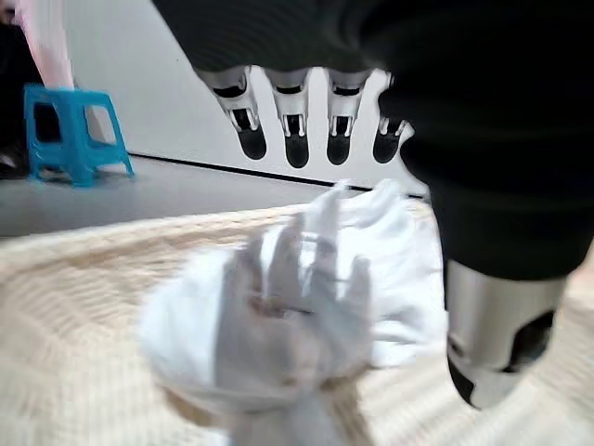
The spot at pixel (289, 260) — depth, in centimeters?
Estimated at 16.7 cm.
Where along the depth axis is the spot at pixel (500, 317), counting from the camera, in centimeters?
Close to 6.1 cm.
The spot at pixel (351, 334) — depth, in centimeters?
Maybe 16.4 cm.
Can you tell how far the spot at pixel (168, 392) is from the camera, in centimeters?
Depth: 15.2 cm.
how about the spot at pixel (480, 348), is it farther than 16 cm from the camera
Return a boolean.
False
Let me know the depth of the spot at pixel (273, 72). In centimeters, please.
About 10.4 cm from the camera.
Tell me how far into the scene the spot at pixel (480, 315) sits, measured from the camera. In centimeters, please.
Somewhere near 6.3 cm.
